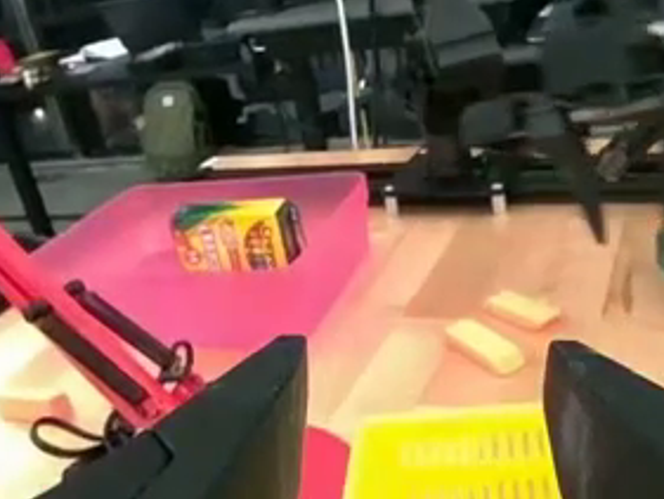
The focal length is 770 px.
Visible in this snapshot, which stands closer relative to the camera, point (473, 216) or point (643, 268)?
point (643, 268)

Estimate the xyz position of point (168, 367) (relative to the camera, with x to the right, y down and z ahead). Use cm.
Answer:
(-7.7, 5.6, 36.7)

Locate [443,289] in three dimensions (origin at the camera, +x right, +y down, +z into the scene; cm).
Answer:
(8.8, 3.1, 60.3)

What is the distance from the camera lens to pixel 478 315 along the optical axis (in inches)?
22.00

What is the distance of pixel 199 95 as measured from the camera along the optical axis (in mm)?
3864

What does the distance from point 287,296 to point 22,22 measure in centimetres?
393.8

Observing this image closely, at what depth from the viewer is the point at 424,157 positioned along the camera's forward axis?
819mm

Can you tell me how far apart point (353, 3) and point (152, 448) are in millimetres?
1129

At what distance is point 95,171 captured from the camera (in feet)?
14.541

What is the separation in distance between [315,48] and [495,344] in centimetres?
76.1

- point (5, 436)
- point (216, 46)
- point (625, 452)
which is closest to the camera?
point (625, 452)

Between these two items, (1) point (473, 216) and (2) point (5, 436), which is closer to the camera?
(2) point (5, 436)

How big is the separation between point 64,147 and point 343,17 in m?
4.192

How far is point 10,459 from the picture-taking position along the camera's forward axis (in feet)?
1.671

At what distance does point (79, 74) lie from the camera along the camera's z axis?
257.8cm

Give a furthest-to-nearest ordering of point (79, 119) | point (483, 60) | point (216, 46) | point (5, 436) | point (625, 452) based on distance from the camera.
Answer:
point (79, 119) → point (216, 46) → point (483, 60) → point (5, 436) → point (625, 452)

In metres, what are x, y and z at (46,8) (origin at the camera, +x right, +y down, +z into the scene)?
(-1.464, -1.237, 3.924)

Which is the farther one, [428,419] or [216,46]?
[216,46]

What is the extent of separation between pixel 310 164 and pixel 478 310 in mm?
396

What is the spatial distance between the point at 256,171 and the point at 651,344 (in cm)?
54.3

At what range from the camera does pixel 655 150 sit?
2.365ft

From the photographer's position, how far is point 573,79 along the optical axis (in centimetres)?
44.9

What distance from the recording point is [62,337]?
359 mm
